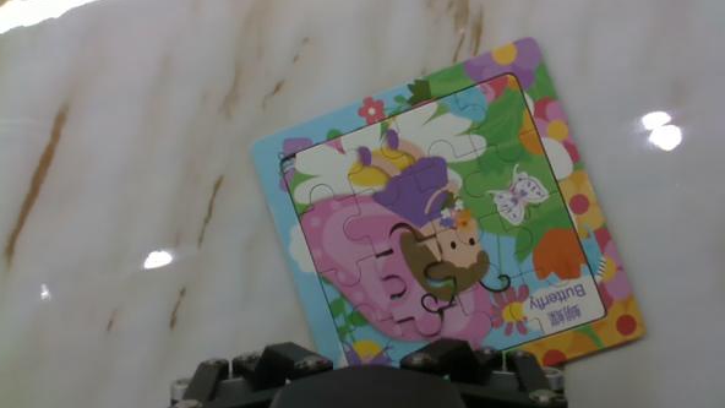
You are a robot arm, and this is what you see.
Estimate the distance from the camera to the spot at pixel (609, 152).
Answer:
25.7 centimetres
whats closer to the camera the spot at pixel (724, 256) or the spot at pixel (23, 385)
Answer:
the spot at pixel (724, 256)
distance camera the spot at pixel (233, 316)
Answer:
28.3 centimetres
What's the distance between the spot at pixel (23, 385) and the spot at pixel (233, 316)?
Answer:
12.0 centimetres
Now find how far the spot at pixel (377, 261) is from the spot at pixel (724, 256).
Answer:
15.9 centimetres
